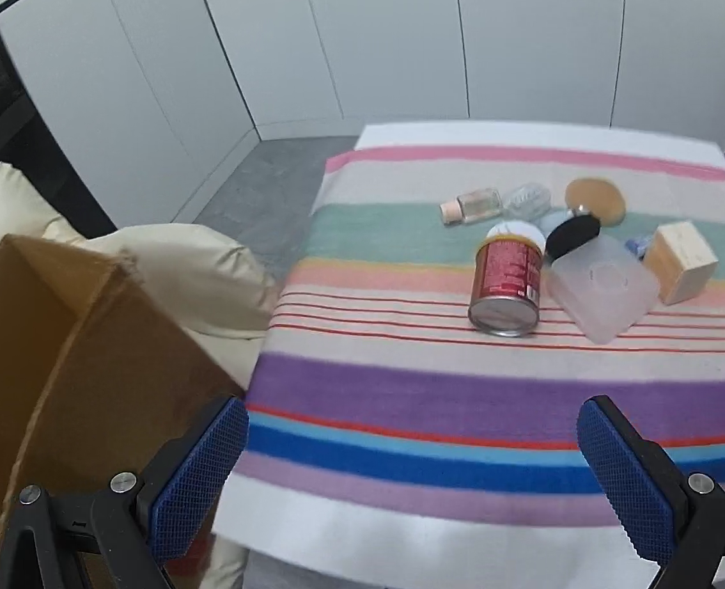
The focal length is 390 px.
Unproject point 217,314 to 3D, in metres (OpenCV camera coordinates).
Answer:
(-0.161, 0.023, 0.413)

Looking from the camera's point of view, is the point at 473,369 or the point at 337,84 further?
the point at 337,84

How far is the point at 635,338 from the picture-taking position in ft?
0.87

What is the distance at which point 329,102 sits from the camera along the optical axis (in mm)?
1315

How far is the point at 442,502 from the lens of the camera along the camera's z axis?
238 mm

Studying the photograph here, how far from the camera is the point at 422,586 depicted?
20.6 cm

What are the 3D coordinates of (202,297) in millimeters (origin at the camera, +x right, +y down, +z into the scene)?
(-173, 3, 399)

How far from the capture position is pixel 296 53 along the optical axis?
1.18 m

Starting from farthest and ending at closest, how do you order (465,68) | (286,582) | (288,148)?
(288,148), (465,68), (286,582)

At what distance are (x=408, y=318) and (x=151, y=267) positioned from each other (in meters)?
0.29

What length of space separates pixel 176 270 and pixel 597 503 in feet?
1.42

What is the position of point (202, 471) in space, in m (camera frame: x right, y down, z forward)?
(-0.040, 0.043, 0.083)

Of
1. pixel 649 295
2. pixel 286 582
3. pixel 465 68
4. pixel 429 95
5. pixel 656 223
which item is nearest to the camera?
pixel 649 295

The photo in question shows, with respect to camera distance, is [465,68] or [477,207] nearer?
[477,207]

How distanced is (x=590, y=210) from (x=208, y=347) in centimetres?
44.2

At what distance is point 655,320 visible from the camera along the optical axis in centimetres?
26.7

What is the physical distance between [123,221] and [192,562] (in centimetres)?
109.5

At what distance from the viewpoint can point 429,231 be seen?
15.32 inches

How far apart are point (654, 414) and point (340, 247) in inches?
13.01

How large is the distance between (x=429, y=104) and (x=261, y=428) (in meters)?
1.19

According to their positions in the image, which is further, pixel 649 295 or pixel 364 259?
pixel 364 259

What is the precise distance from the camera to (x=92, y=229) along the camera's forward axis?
95.8 centimetres

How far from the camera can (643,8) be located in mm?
626
